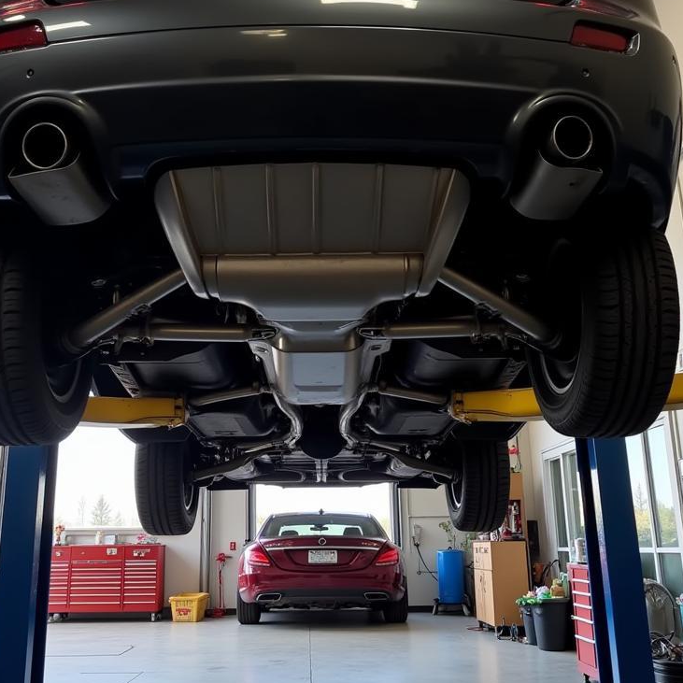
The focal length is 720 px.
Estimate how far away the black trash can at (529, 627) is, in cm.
659.8
